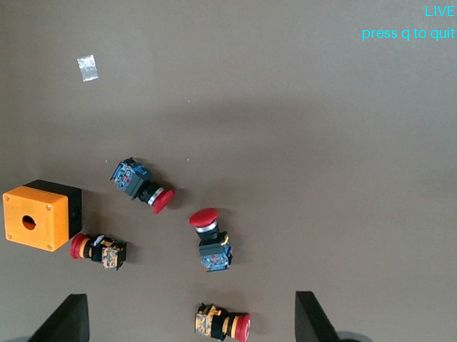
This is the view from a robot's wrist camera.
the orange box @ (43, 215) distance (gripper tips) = 36.9 centimetres
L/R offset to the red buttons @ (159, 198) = left 6.3 centimetres
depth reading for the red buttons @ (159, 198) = 45.2 centimetres
